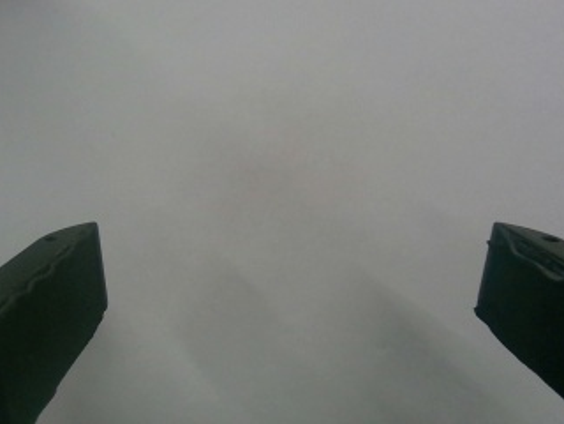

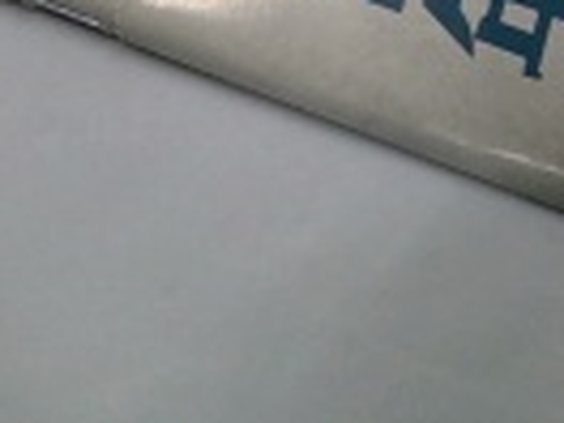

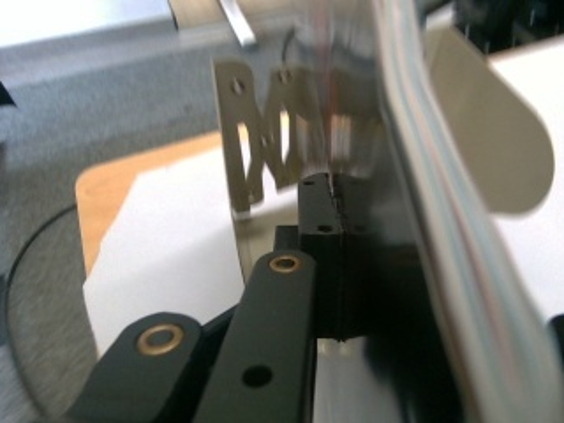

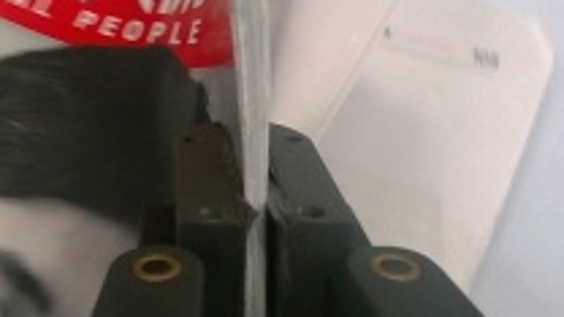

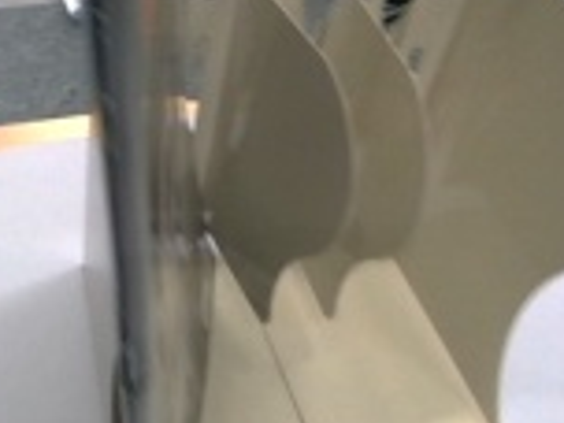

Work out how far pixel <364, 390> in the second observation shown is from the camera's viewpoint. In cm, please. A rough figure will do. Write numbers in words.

Ten centimetres

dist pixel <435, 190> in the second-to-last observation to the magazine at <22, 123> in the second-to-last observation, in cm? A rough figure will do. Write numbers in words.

Twelve centimetres

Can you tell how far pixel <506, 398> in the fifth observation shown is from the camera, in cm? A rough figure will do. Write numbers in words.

Thirty-eight centimetres

